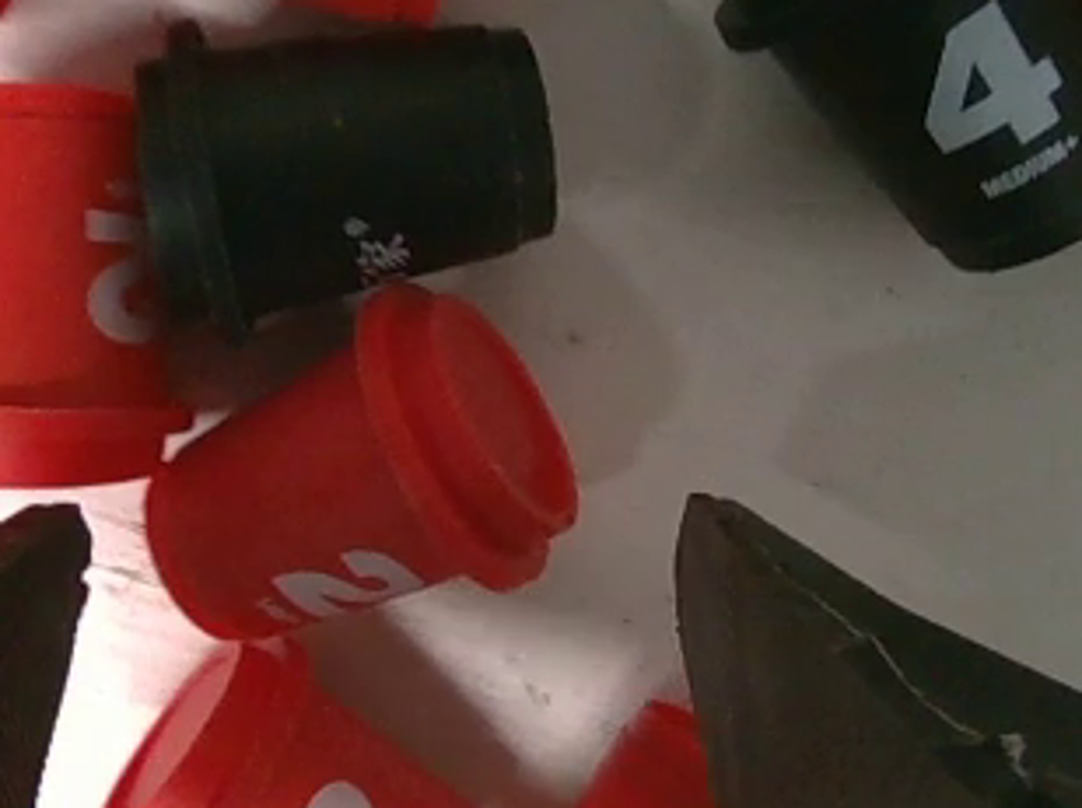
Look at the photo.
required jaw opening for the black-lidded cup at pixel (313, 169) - 2.7 centimeters
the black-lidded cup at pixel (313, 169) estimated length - 4.3 centimeters
